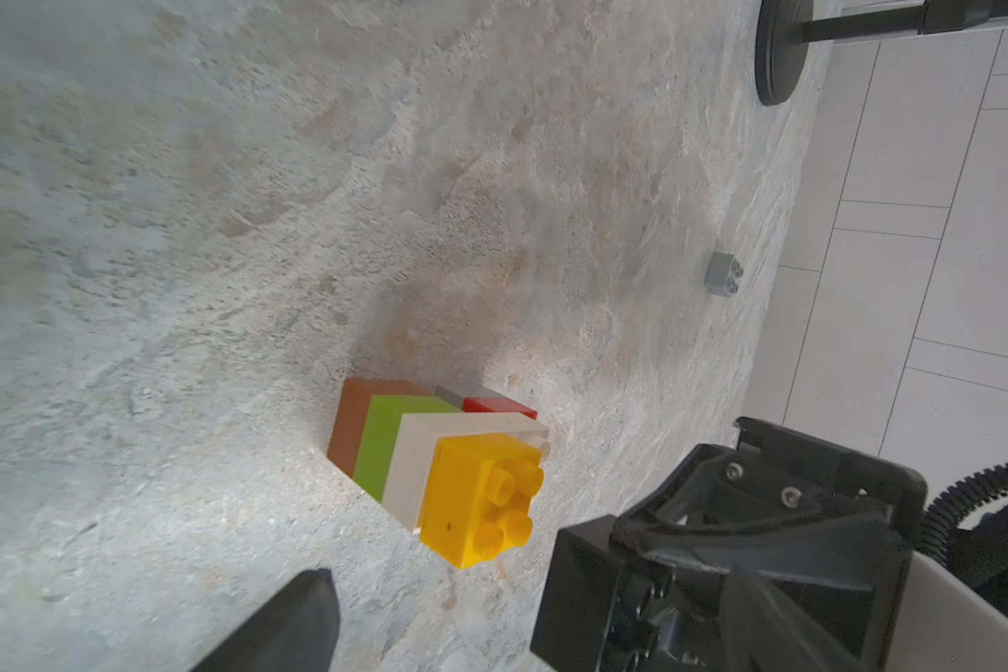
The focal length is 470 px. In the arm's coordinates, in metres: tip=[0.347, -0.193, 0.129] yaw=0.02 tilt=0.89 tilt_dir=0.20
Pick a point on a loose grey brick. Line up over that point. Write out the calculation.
Loose grey brick: pixel (724, 275)
Going straight down, the gripper lands at: (282, 408)
Error right in the picture ≈ 0.383 m
Error up in the picture ≈ -0.026 m, ignoring height (the point only appears above the landing spot because of the viewpoint)
Picture right, in the arm's axes = (cos(yaw), sin(yaw)) = (cos(0.02), sin(0.02)) = (1.000, 0.020)
Picture up, in the arm's axes = (-sin(yaw), cos(yaw)) = (-0.020, 1.000)
Move = error right × picture right + error up × picture up = 0.383 × (1.000, 0.020) + (-0.026) × (-0.020, 1.000) = (0.384, -0.018) m
Goal = tip + move = (0.347, -0.193) + (0.384, -0.018) = (0.731, -0.211) m
Distance to move = √(0.384² + (-0.018)²) = 0.384 m
Lined up to begin with (within 0.02 m)? 0.384 ≥ 0.02, so no
